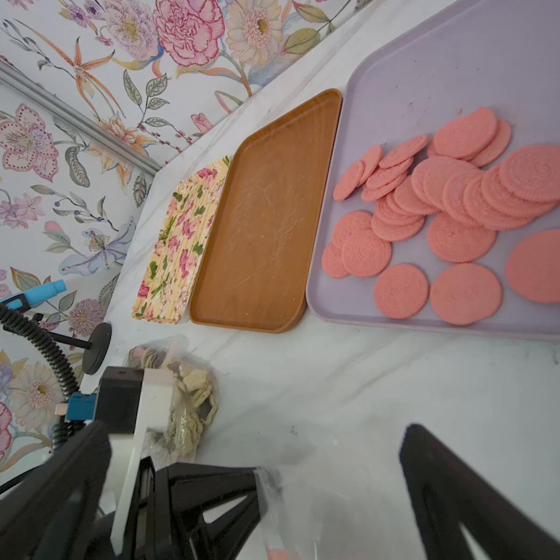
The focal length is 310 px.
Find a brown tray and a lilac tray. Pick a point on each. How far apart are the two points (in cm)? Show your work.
Brown tray: pixel (254, 269), depth ≈ 40.4 cm
Lilac tray: pixel (541, 60), depth ≈ 23.3 cm
Offset in the image plane ≈ 25.9 cm
Depth offset = 40.4 - 23.3 = 17.1 cm
Straight-line distance = sqrt(offset in the image plane^2 + depth offset^2) = sqrt(25.9^2 + 17.1^2) = 31.0 cm
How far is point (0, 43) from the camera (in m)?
0.682
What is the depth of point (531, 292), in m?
0.188
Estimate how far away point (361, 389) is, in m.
0.248
